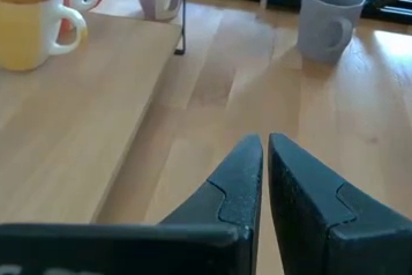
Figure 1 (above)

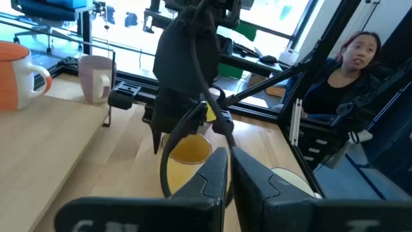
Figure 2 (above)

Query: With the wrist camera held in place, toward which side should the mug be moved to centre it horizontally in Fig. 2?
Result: right
